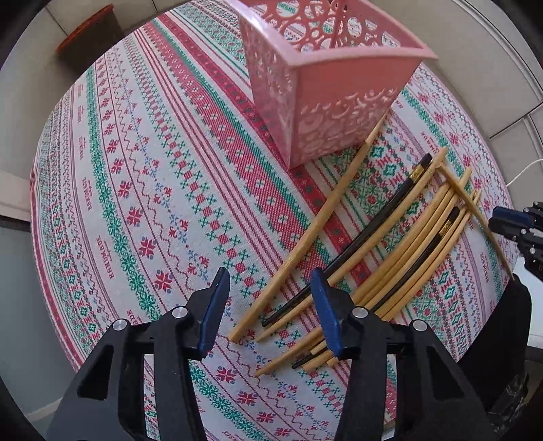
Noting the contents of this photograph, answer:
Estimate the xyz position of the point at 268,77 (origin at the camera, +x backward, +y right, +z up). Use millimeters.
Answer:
(-79, -1, 65)

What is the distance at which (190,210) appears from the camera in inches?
5.60

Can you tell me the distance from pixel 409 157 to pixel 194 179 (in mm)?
178

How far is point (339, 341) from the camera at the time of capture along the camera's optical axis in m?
0.065

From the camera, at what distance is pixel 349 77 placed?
0.062 metres

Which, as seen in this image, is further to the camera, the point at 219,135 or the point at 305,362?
the point at 219,135

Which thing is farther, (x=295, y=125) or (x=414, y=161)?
(x=414, y=161)

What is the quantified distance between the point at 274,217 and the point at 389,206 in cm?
8.5

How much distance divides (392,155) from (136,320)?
25.1 cm

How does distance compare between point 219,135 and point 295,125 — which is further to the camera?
point 219,135

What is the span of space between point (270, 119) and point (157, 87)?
145 mm

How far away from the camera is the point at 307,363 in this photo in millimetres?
122

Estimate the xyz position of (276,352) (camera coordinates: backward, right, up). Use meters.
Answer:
(-0.128, 0.003, -0.092)

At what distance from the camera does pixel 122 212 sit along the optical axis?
142mm

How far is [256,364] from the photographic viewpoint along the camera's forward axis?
0.126 m

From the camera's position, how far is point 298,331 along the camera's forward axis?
13.0 centimetres

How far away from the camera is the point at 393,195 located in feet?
0.463

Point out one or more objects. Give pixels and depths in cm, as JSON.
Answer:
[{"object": "pink plastic basket", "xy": [326, 88], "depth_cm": 6.6}]
